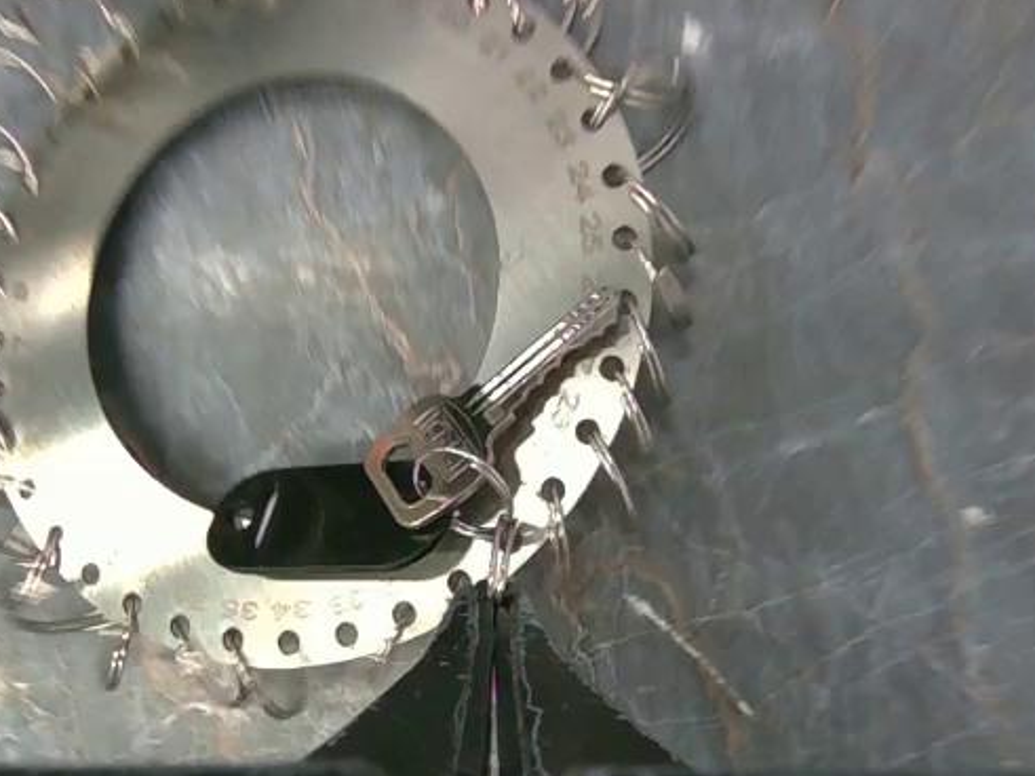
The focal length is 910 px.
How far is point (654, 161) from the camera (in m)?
0.17
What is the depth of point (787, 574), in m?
0.17
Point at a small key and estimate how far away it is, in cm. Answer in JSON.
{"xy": [452, 422], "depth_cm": 16.0}
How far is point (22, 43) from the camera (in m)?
0.19
